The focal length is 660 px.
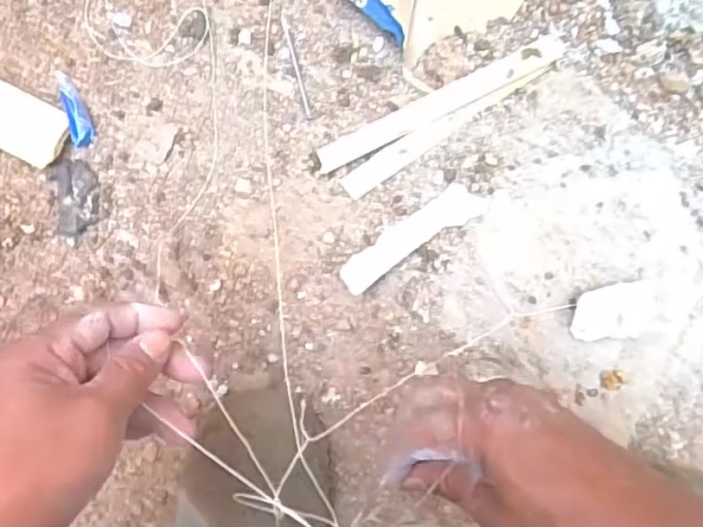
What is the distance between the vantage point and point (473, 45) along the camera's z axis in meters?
0.450

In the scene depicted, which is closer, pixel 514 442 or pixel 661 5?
pixel 514 442

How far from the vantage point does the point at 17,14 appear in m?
0.454

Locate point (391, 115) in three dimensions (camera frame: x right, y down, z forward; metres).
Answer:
(0.027, -0.101, 0.446)

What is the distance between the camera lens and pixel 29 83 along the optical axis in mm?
457

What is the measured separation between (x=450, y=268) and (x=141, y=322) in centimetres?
20.8

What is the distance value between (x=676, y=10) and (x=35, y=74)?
0.442 m

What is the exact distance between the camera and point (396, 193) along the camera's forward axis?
0.449 meters

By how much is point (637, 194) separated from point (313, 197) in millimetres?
216

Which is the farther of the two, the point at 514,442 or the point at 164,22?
the point at 164,22

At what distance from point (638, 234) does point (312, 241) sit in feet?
0.714

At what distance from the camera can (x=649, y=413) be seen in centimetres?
45.8

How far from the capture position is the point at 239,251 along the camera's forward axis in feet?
1.498

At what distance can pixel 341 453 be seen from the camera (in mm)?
456

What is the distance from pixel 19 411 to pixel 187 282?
0.202 meters

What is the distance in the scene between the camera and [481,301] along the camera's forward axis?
43.7 centimetres

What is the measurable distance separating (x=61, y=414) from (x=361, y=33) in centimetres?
30.9

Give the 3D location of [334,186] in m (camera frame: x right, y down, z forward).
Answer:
(-0.012, -0.053, 0.451)

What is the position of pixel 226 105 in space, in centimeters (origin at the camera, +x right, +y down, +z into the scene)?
(-8.6, -10.9, 45.3)

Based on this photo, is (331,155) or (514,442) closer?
(514,442)

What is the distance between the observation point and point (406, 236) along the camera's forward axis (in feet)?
1.461
